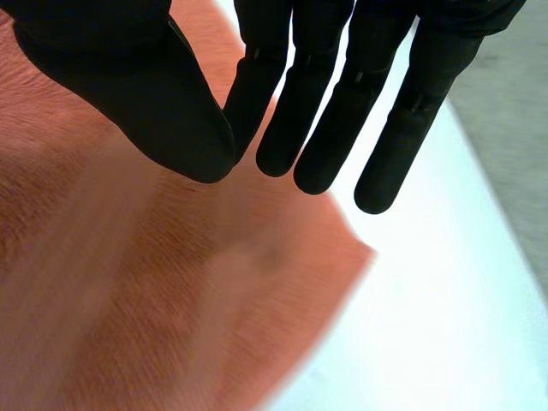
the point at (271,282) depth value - 193mm
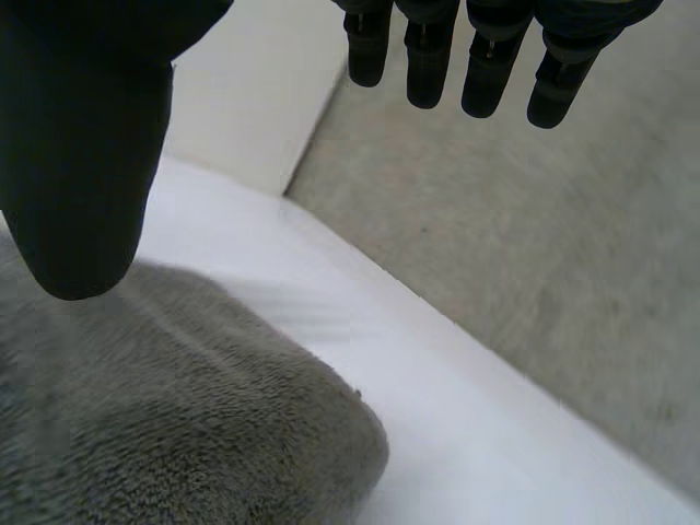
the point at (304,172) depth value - 966mm
